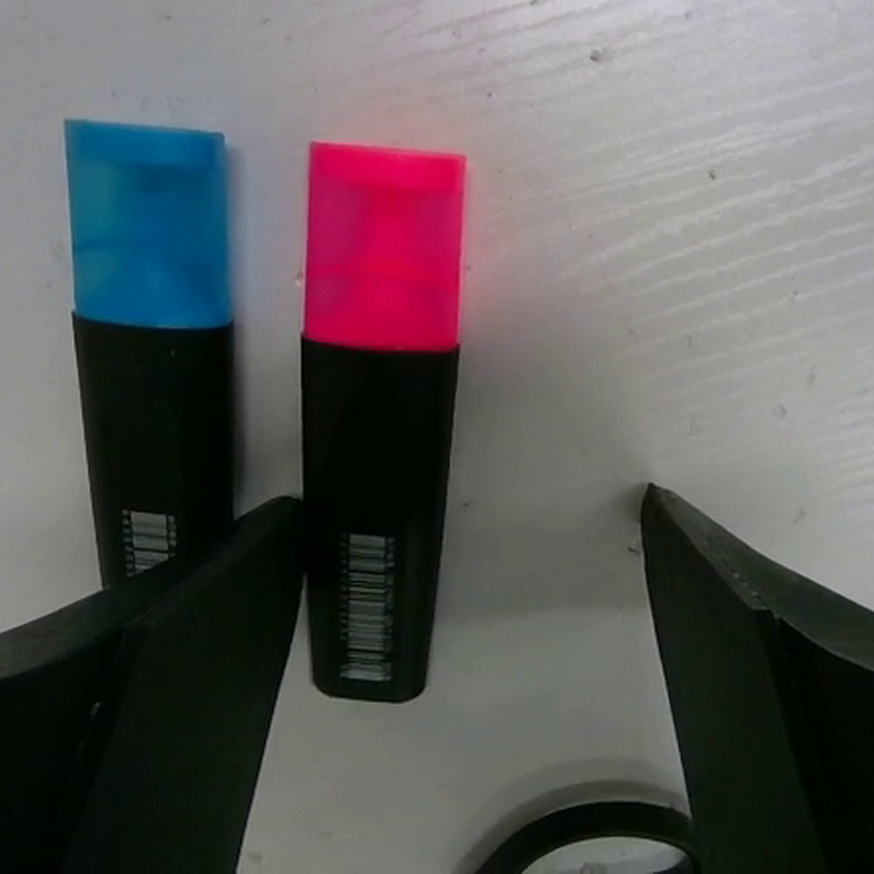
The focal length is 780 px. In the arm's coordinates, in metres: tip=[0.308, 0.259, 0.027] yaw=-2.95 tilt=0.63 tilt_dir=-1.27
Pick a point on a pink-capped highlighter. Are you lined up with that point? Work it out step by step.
Pink-capped highlighter: pixel (380, 501)
Spot straight below the gripper: (474, 506)
Gap right in the picture ≈ -0.015 m
Gap up in the picture ≈ 0.007 m
Picture right, in the arm's axes = (cos(yaw), sin(yaw)) = (cos(-2.95), sin(-2.95)) = (-0.982, -0.190)
Picture up, in the arm's axes = (-sin(yaw), cos(yaw)) = (0.190, -0.982)
Move = gap right × picture right + gap up × picture up = -0.015 × (-0.982, -0.190) + 0.007 × (0.190, -0.982) = (0.016, -0.004) m
New position = tip + move = (0.308, 0.259) + (0.016, -0.004) = (0.324, 0.255) m
Length of the move = √(0.016² + (-0.004)²) = 0.016 m
Lined up (within 0.02 m)? 0.016 < 0.02, so yes
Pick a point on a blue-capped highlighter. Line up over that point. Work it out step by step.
Blue-capped highlighter: pixel (149, 405)
Spot straight below the gripper: (474, 506)
Gap right in the picture ≈ -0.053 m
Gap up in the picture ≈ 0.025 m
Picture right, in the arm's axes = (cos(yaw), sin(yaw)) = (cos(-2.95), sin(-2.95)) = (-0.982, -0.190)
Picture up, in the arm's axes = (-sin(yaw), cos(yaw)) = (0.190, -0.982)
Move = gap right × picture right + gap up × picture up = -0.053 × (-0.982, -0.190) + 0.025 × (0.190, -0.982) = (0.057, -0.014) m
New position = tip + move = (0.308, 0.259) + (0.057, -0.014) = (0.365, 0.245) m
Length of the move = √(0.057² + (-0.014)²) = 0.059 m
Lined up to begin with (within 0.02 m)? 0.059 ≥ 0.02, so no
